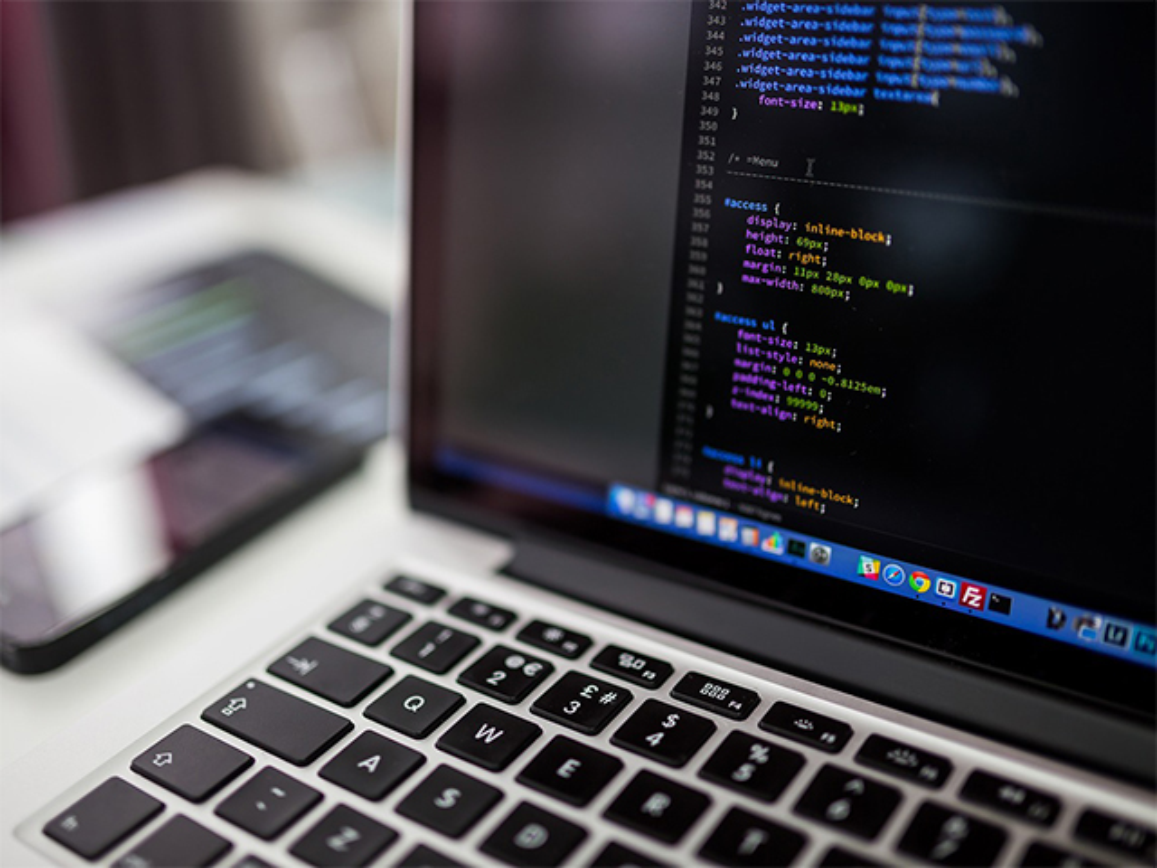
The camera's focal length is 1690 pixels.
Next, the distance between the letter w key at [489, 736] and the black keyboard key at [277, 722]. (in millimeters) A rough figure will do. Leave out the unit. 43
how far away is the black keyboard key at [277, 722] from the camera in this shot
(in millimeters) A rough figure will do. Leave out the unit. 333
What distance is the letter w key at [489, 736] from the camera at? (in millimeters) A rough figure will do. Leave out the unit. 326
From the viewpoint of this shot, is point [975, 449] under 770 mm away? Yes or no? Yes.
